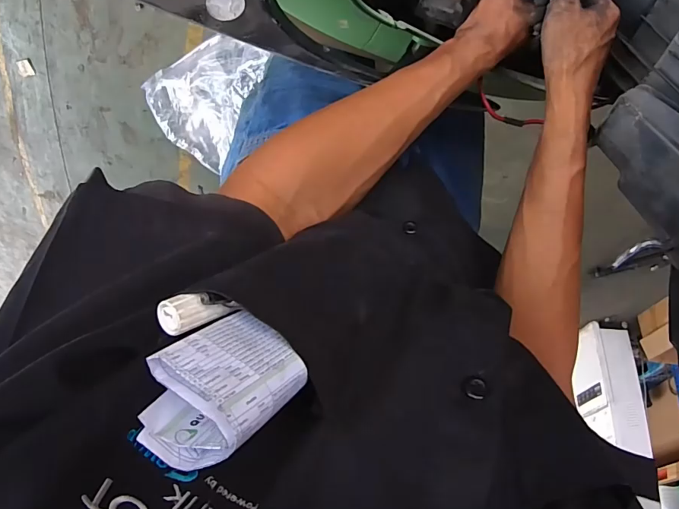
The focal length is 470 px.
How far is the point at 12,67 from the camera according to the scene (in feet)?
4.30

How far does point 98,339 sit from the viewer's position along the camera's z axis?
0.16m

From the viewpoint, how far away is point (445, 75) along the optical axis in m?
0.37

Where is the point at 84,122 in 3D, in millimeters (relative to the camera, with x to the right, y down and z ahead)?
(-984, -462, 1553)

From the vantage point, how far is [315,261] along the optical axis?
0.23 m

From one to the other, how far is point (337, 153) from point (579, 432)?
0.26 meters

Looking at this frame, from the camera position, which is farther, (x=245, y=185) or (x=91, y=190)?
(x=245, y=185)

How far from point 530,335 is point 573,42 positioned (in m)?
0.24

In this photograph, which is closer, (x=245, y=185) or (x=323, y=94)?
(x=245, y=185)

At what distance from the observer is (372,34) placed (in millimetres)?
441

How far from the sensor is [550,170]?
13.94 inches

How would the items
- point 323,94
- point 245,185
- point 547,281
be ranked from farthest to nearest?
point 323,94 > point 547,281 > point 245,185

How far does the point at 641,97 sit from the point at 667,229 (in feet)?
0.38

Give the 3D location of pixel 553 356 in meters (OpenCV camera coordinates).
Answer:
(0.169, 0.088, 0.345)

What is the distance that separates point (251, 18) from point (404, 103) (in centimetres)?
14.1

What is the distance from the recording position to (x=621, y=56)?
38.8 centimetres

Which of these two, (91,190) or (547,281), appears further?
(547,281)

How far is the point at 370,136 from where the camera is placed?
333 mm

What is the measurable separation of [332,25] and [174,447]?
1.372 feet

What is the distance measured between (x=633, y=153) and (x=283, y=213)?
0.943 feet

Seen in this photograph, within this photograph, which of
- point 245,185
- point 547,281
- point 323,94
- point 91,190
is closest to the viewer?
point 91,190

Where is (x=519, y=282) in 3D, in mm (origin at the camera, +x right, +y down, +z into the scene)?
(145, 26, 362)

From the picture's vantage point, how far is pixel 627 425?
2.30 metres
